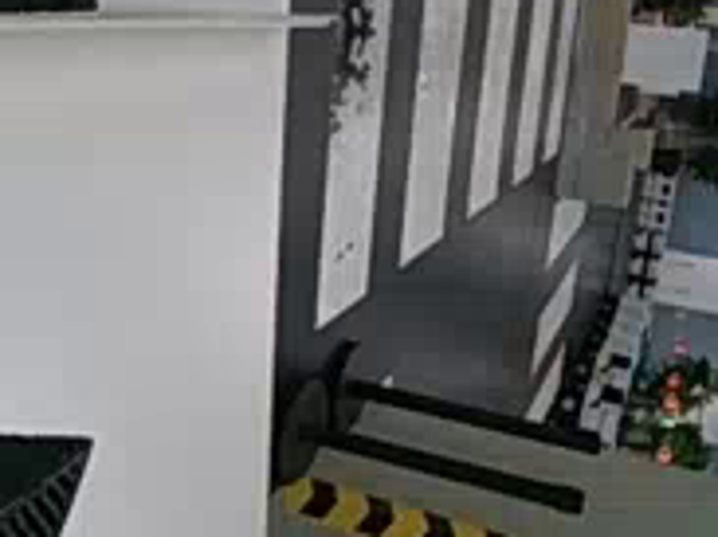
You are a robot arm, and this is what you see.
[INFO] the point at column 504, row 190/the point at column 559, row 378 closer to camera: The point at column 504, row 190
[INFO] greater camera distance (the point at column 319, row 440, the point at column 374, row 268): The point at column 374, row 268
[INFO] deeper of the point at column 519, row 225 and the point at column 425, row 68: The point at column 519, row 225
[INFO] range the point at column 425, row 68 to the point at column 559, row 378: 6.69 m
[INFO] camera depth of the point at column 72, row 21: 0.38 m
